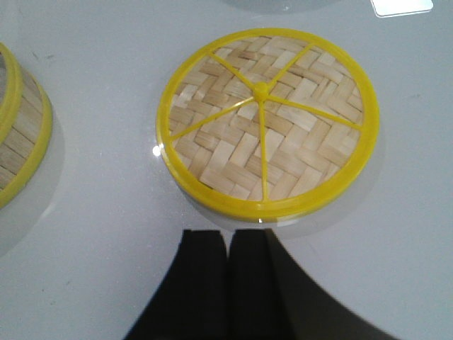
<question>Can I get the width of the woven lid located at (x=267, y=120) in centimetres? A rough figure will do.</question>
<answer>21</answer>
